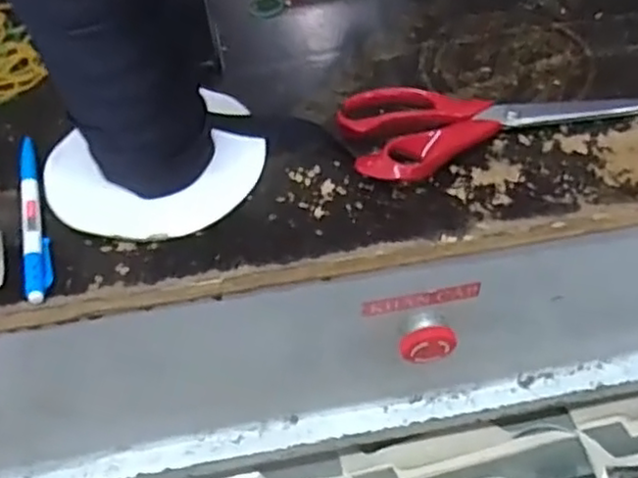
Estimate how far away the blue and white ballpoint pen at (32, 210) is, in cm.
40.6
